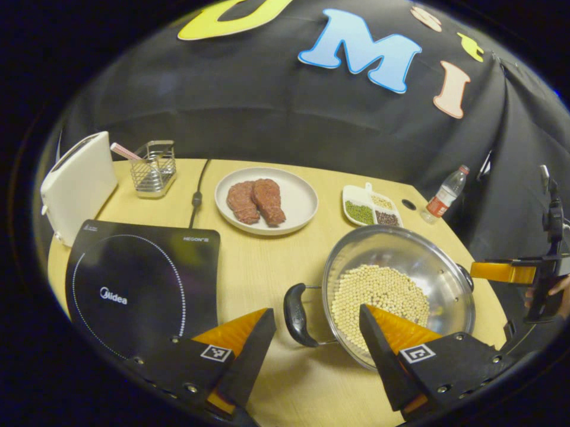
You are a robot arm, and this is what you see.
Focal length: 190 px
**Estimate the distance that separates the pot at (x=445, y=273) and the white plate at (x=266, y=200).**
Around 36.8 centimeters, point to point.

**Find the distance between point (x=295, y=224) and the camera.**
Close to 34.8 centimeters.

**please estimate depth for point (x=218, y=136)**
Close to 47.3 centimeters.

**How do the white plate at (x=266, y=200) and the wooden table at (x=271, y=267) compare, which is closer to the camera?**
The wooden table is the nearer one.

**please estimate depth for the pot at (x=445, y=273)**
About 22.9 centimeters.

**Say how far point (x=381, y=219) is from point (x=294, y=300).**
roughly 33.1 centimeters

